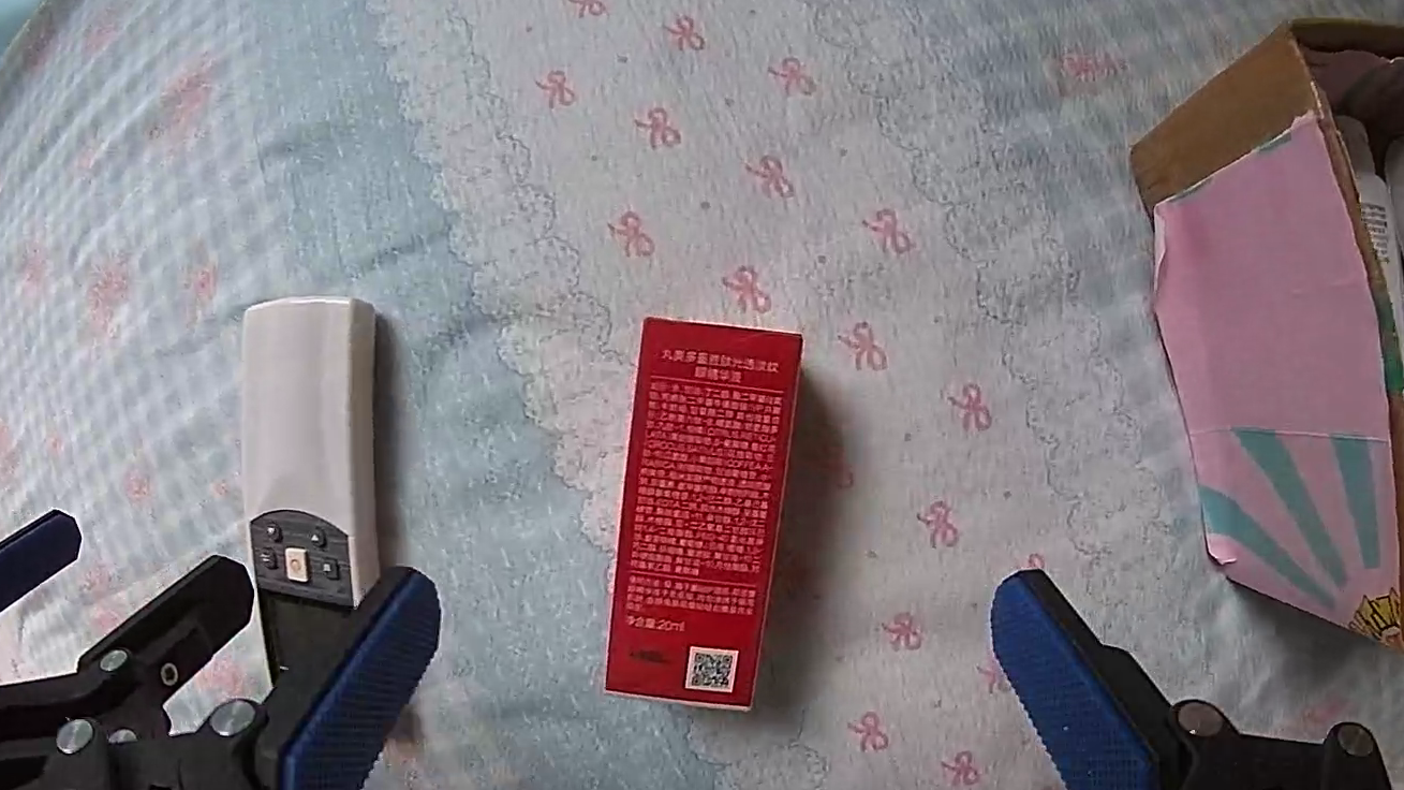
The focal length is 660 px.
closer to camera (the remote seen at 311,430 vs the red carton seen at 706,509)	red carton
object width the red carton seen at 706,509 (centimetres)	4.1
range the remote seen at 311,430 to the red carton seen at 706,509 (centimetres)	13.9
